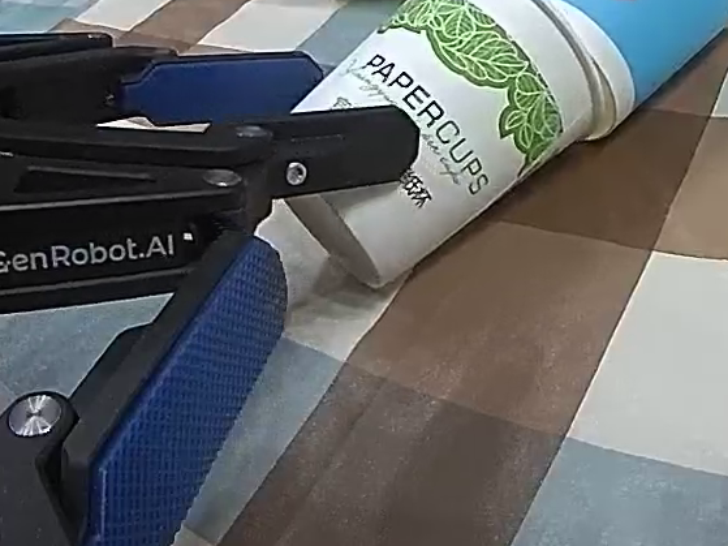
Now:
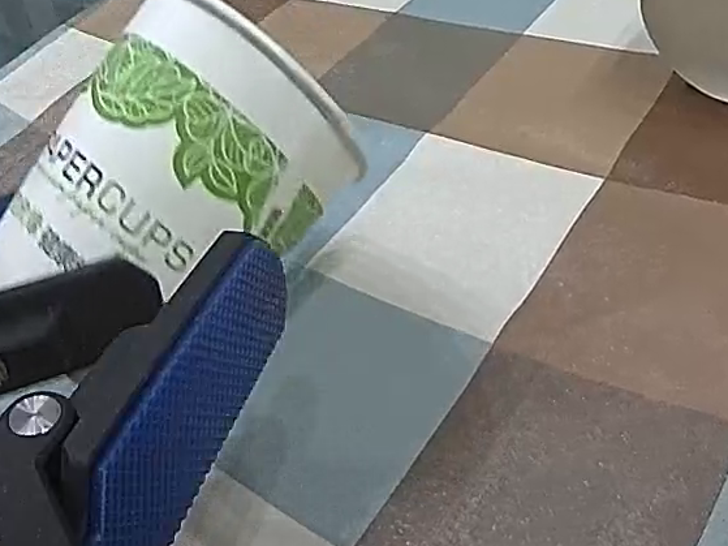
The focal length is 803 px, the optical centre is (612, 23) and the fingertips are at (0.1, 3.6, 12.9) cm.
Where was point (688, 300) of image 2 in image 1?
[518, 323]
